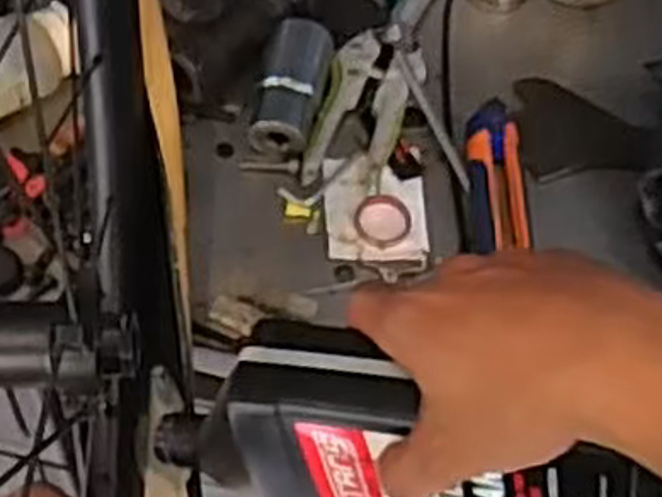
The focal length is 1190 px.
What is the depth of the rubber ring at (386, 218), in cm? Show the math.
Endpoints: (353, 220), (412, 220)
True size: about 3.6 cm
Size in the image = 412 - 353 = 59 px
Depth = focal length * true size / size in the image = 1190 * 3.6 / 59 = 72.6 cm
